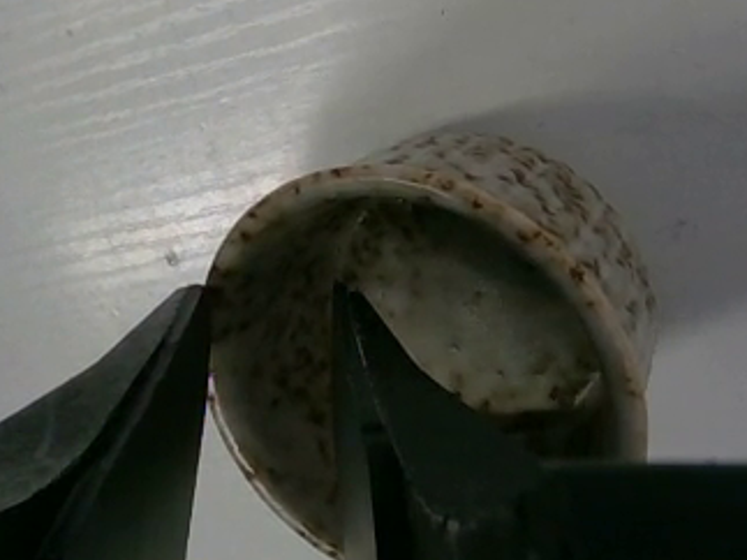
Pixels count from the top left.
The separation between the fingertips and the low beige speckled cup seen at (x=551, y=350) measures 55 mm.
